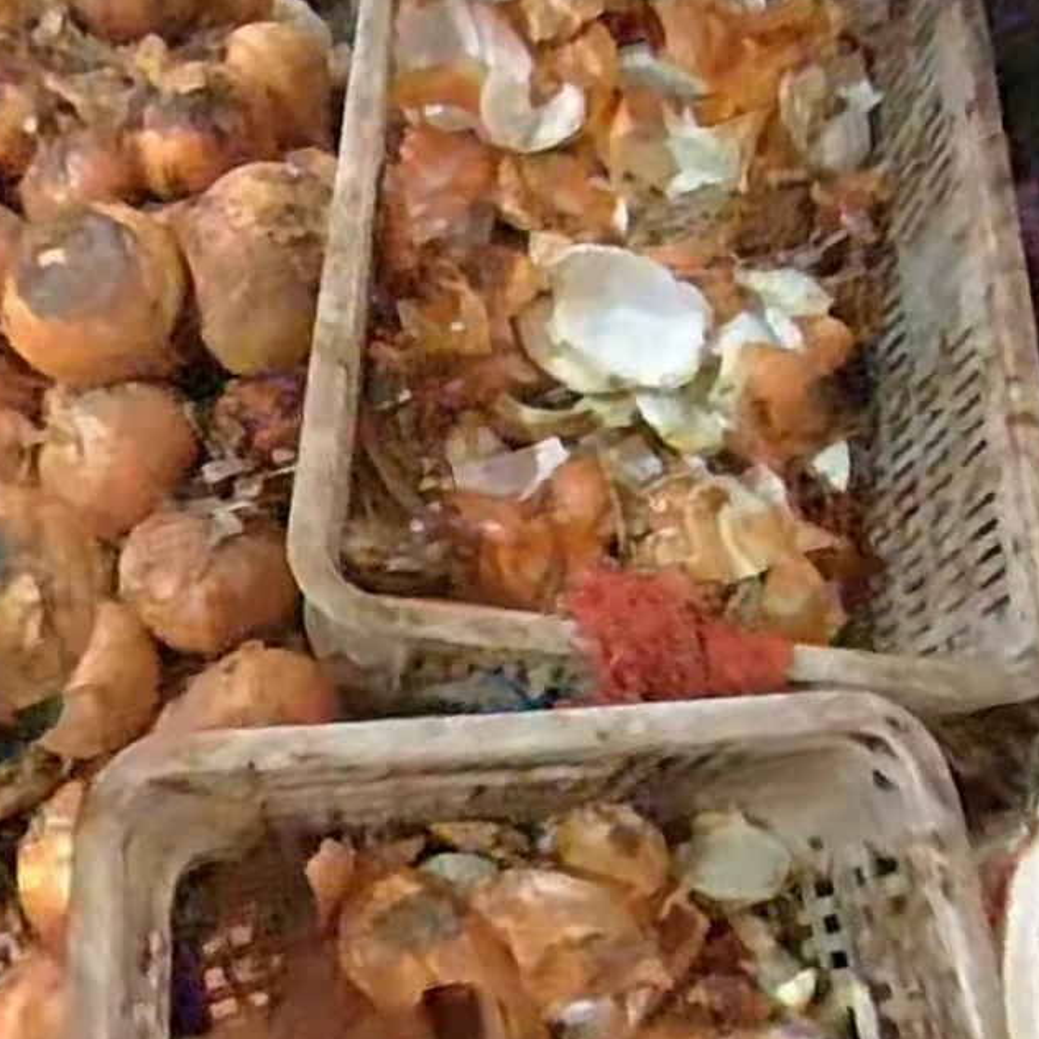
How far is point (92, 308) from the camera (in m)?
0.69
